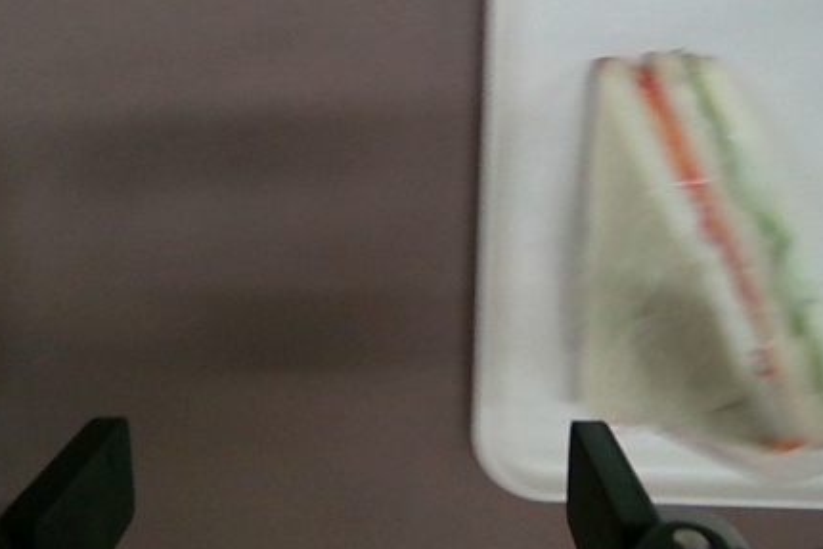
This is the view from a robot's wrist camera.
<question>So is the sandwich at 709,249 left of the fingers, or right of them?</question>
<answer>right</answer>
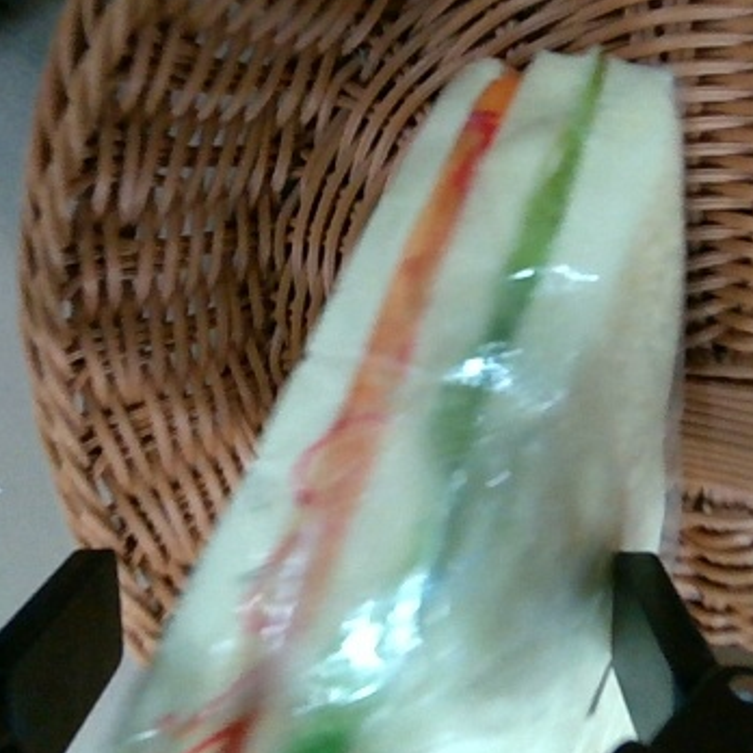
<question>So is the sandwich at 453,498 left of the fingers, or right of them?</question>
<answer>right</answer>
